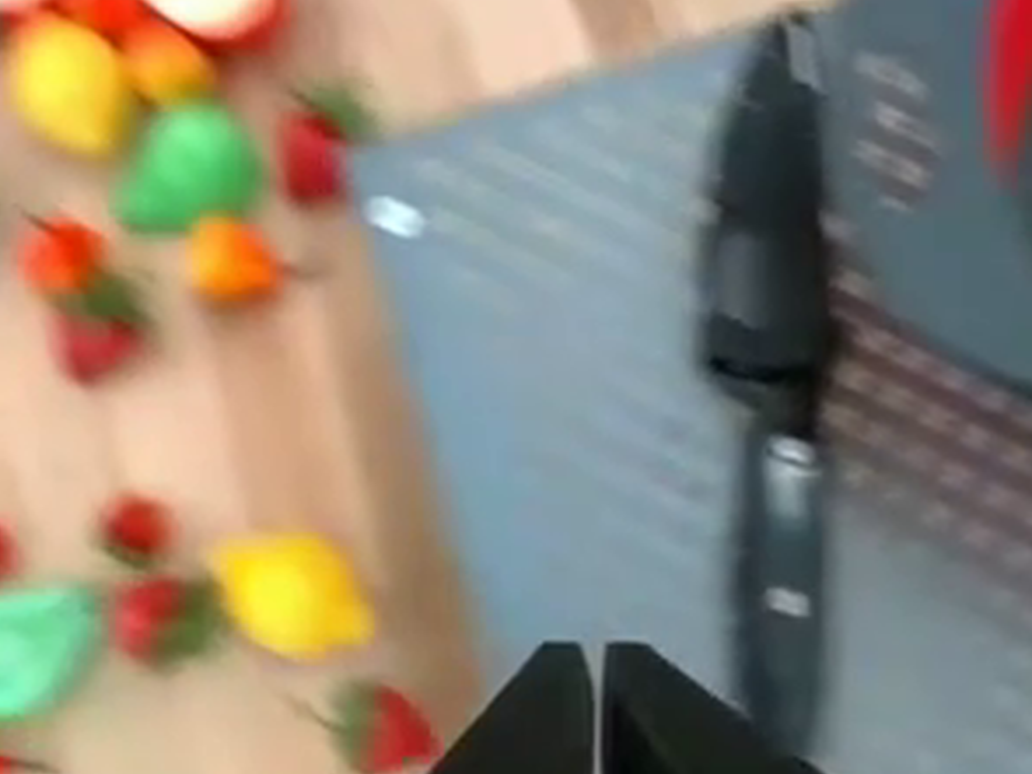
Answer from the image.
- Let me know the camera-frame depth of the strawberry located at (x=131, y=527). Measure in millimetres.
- Roughly 420 mm.
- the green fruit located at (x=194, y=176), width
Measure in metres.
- Roughly 0.056 m.
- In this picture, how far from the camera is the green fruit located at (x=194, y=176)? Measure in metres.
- Roughly 0.431 m.
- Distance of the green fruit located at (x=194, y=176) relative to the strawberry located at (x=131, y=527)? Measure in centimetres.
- Roughly 13.4 cm.
